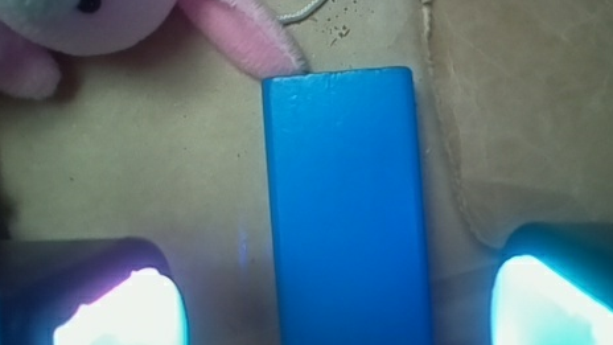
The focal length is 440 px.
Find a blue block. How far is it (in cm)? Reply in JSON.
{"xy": [338, 128], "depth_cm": 8.4}
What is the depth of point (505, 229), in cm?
9.3
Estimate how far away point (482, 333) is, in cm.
9.1
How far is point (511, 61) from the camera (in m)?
0.095
